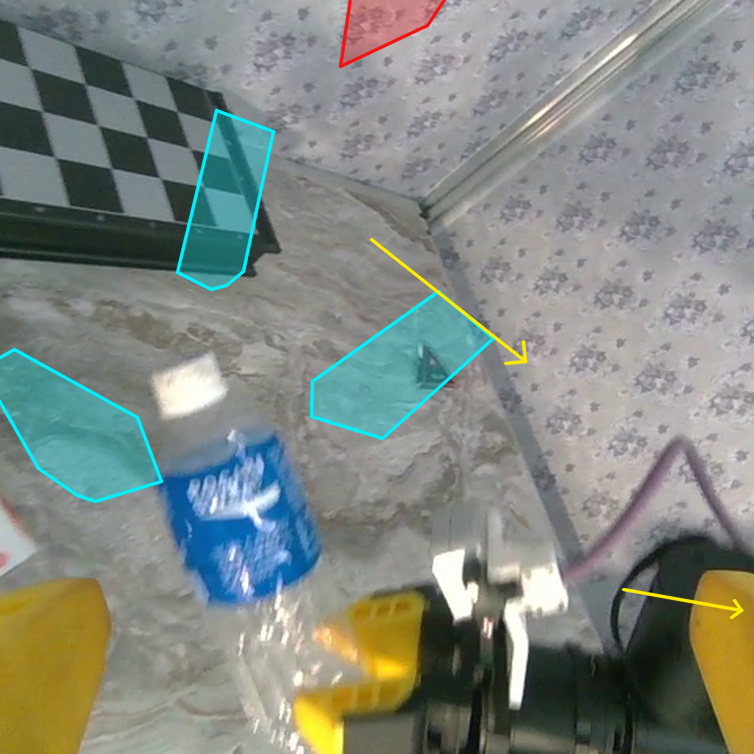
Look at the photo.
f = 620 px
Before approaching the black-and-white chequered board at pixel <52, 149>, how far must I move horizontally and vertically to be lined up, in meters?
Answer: Left 0.238 m and up 0.032 m
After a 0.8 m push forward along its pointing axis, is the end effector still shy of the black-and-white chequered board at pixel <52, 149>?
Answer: No
